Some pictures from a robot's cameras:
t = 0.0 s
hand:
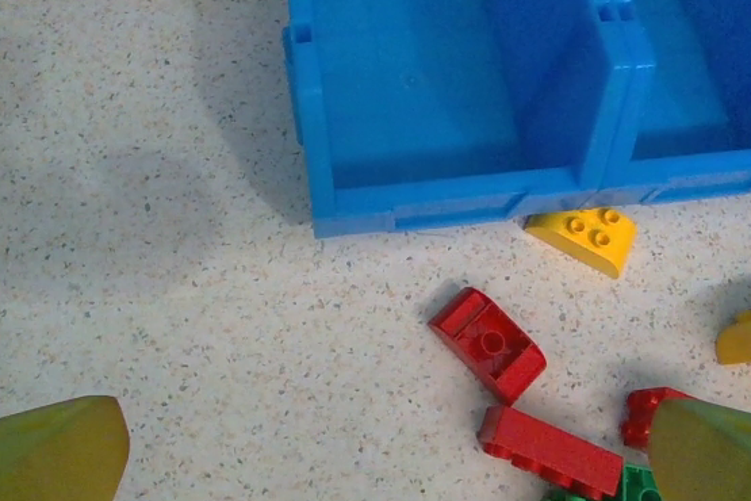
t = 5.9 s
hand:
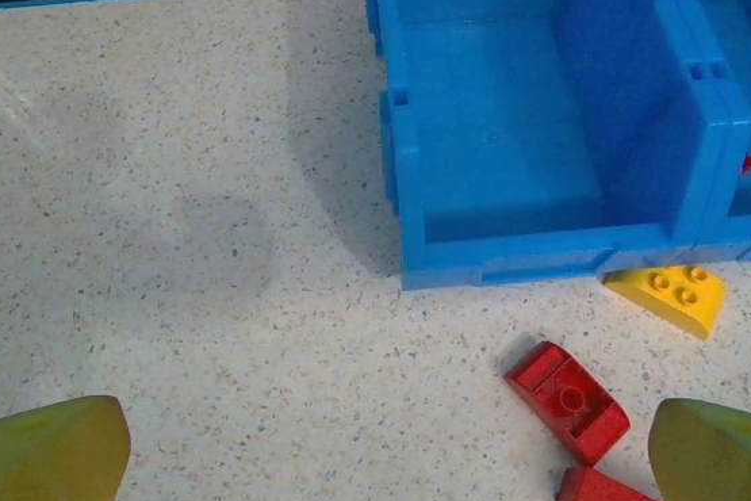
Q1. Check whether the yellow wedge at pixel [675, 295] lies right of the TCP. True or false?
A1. True.

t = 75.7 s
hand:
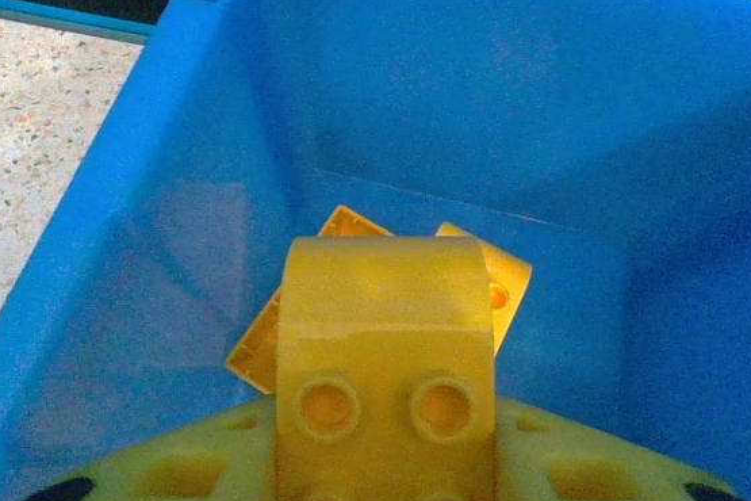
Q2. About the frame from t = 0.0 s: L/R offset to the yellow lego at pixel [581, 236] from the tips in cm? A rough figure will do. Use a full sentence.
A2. The left/right displacement of the yellow lego at pixel [581, 236] relative to the tool tip is 11 centimetres to the right.

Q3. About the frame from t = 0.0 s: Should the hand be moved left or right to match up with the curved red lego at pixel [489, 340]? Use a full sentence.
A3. To center on the curved red lego at pixel [489, 340], the arm must translate right.

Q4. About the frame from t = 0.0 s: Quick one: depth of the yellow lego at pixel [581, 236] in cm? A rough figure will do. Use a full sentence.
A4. The yellow lego at pixel [581, 236] sits 31 centimetres from the camera.

